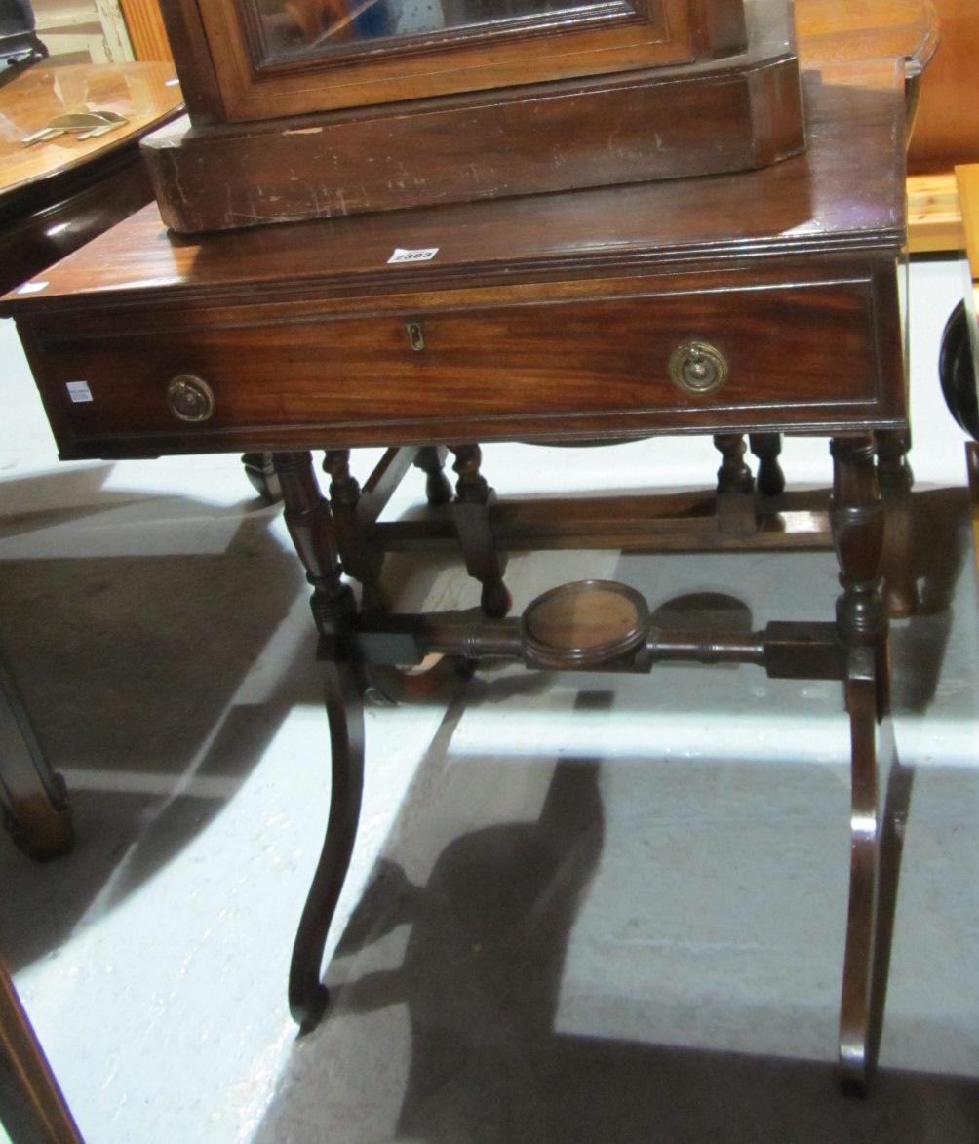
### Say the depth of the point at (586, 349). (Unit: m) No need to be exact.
About 1.5 m

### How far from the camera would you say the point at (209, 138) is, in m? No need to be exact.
About 1.5 m

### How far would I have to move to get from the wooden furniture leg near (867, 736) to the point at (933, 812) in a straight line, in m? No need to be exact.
About 0.2 m

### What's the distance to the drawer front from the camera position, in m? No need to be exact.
About 1.5 m

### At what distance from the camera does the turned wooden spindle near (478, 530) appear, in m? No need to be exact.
About 2.1 m

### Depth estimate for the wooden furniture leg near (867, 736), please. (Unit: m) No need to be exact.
About 1.7 m

